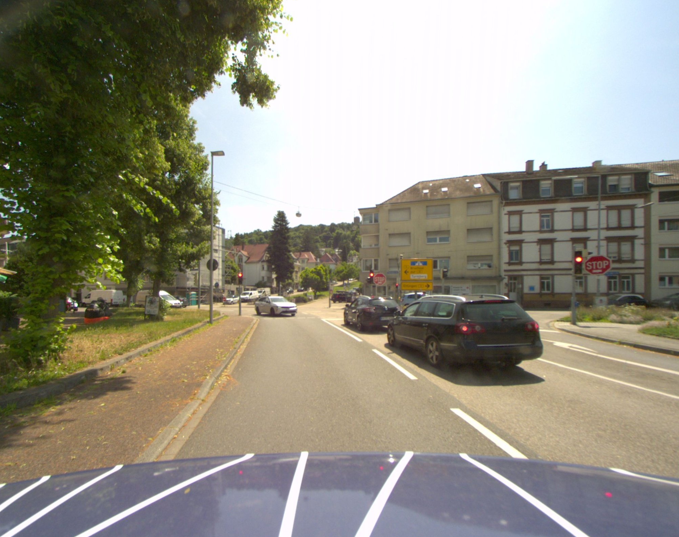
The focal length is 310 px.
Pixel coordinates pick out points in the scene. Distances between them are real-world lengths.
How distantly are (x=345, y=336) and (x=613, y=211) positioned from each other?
3686 centimetres

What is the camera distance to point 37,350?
458 cm

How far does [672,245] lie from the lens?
114 feet

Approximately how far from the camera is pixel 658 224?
35.4m

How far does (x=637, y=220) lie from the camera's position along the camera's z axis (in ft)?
115

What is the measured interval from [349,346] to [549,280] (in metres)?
33.3

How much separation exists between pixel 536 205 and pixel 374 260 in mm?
17445

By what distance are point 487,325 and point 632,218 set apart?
39877 millimetres

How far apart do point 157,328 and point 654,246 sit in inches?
1763

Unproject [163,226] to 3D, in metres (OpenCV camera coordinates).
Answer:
(-8.40, -1.98, 14.05)

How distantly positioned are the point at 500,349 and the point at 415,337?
194cm

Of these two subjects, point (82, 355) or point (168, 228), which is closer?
point (82, 355)

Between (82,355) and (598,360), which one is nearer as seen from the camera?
(82,355)

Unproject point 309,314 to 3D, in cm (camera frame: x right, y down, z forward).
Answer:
(-253, 372, 2430)

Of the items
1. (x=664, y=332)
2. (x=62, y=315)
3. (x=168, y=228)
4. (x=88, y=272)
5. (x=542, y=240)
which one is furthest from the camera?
(x=542, y=240)

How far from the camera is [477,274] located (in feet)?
118

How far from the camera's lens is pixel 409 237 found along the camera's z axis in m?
38.1

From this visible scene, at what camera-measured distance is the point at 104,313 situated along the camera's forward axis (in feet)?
47.4

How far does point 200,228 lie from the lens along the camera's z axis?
21.9 metres

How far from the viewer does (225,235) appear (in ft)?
192

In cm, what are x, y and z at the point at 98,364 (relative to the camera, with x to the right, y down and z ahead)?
(-469, 185, 533)

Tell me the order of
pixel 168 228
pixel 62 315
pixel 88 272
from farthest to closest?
pixel 62 315
pixel 168 228
pixel 88 272

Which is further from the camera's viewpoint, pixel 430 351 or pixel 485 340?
pixel 430 351
